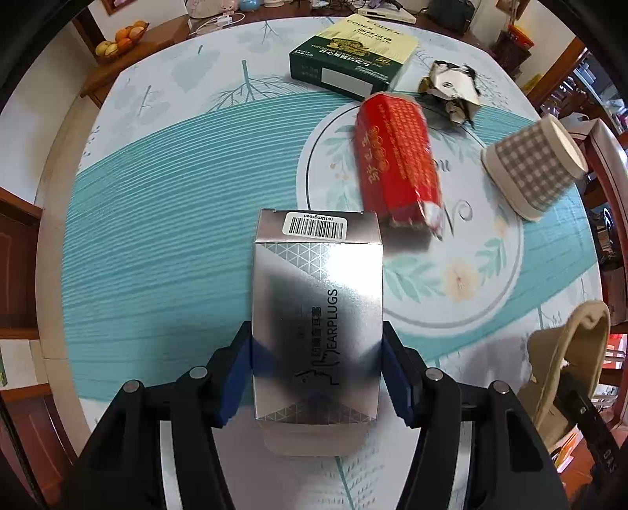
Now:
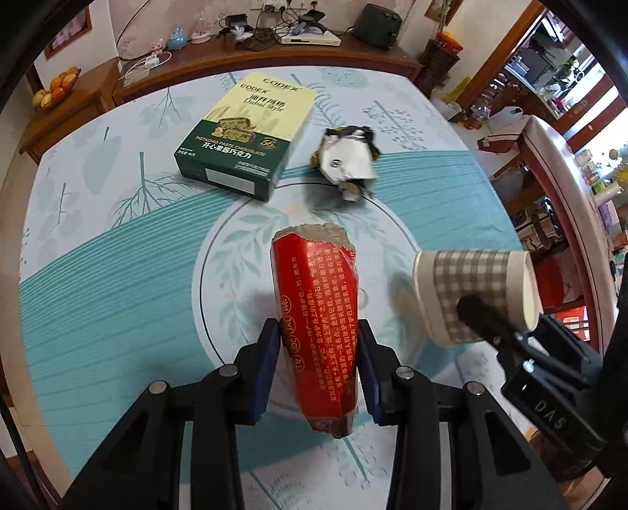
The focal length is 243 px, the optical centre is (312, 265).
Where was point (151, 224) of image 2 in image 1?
[256, 110]
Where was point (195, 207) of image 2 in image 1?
[306, 101]
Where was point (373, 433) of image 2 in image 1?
hidden
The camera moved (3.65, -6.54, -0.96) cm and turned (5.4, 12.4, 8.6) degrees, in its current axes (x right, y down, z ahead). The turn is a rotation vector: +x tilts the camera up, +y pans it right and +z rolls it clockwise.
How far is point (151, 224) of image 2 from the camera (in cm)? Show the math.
Match in image 1: (256, 110)
Lens distortion: too large to triangulate
Depth ≈ 16.7 cm
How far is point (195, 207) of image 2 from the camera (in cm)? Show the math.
Match in image 1: (306, 101)
Lens distortion: too large to triangulate
Depth ≈ 18.0 cm
